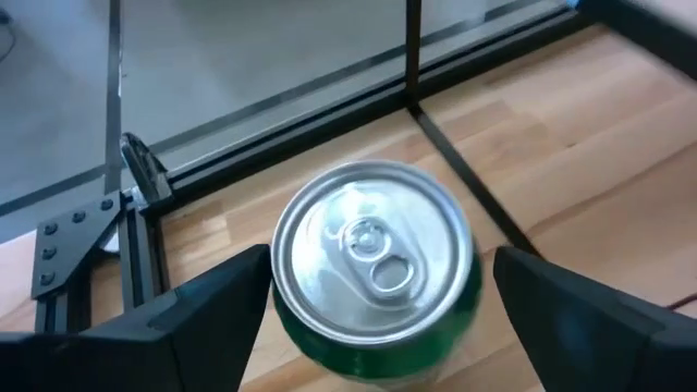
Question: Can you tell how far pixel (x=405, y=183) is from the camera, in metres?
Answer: Approximately 0.104 m.

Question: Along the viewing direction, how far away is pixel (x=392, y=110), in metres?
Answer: Approximately 0.283 m.

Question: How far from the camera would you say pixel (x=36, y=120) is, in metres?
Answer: Approximately 1.767 m.

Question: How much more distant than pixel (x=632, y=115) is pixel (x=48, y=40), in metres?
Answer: Approximately 1.931 m.

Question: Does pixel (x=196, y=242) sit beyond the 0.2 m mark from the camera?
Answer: Yes.

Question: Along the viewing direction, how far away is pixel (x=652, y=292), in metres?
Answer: Approximately 0.187 m.

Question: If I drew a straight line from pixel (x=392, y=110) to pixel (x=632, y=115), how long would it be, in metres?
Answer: Approximately 0.170 m.

